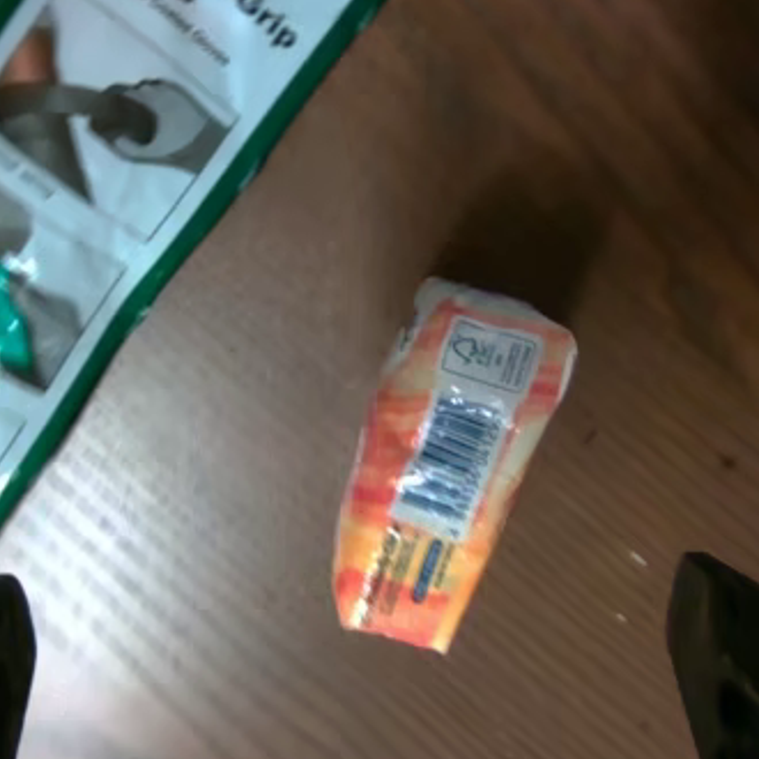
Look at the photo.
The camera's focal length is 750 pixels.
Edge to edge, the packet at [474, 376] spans 3.4 cm.
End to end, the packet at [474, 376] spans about 7.5 cm.
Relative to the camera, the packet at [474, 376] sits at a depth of 14.7 cm.
